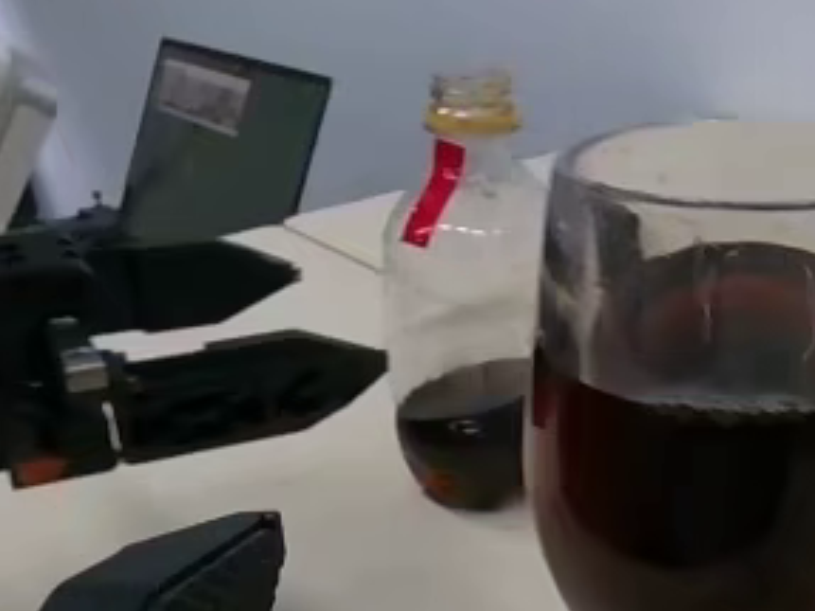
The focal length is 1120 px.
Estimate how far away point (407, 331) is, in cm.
37.6
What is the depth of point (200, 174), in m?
0.945
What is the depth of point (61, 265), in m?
0.287
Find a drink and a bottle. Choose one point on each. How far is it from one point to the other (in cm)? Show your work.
Drink: at (458, 419), depth ≈ 37.8 cm
Bottle: at (464, 234), depth ≈ 36.5 cm
Offset across the image ≈ 6.0 cm
Depth offset = 37.8 - 36.5 = 1.3 cm
Distance = sqrt(offset across the image^2 + depth offset^2) = sqrt(6.0^2 + 1.3^2) = 6.1 cm
